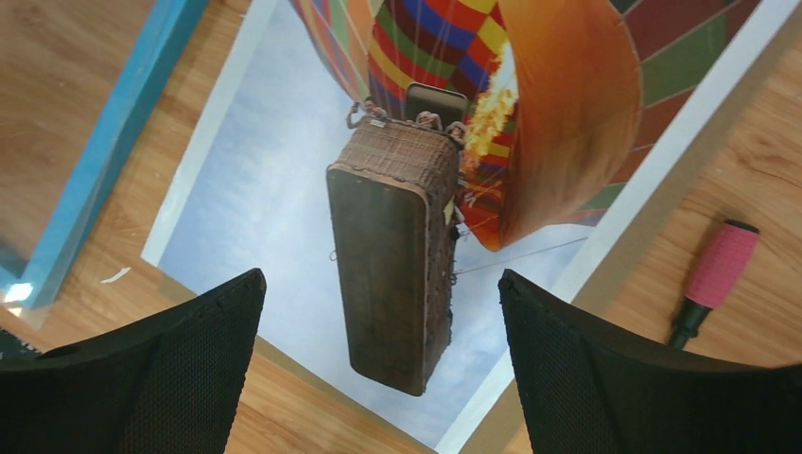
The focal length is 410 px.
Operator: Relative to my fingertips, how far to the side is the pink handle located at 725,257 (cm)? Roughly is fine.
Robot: 21 to the right
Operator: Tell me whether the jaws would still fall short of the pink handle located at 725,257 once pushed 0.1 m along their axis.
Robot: Nope.
